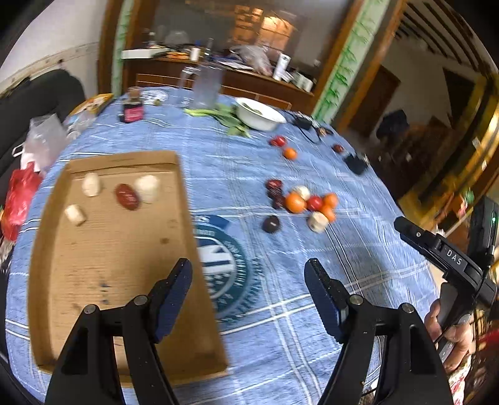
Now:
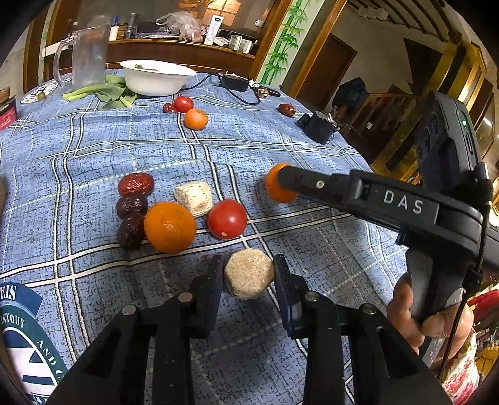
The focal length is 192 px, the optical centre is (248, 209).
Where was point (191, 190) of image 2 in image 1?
[302, 189]
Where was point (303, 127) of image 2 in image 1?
[348, 163]
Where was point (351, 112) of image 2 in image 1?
[392, 143]
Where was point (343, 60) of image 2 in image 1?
[387, 90]
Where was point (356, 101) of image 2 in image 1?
[397, 133]
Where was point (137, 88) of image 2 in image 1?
[249, 124]
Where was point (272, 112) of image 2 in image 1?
[328, 150]
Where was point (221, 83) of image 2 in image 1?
[294, 122]
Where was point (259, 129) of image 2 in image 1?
[323, 164]
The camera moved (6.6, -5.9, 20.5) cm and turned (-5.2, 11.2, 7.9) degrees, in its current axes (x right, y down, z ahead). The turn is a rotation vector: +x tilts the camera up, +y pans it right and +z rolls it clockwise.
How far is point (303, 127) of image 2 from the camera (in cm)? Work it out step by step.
Same point in image 1: (348, 163)
Lens distortion: too large to triangulate
Depth by eye ≈ 38.7 cm
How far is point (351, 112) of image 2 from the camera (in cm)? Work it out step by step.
Same point in image 1: (392, 143)
Lens distortion: too large to triangulate
Depth by eye ≈ 251.0 cm
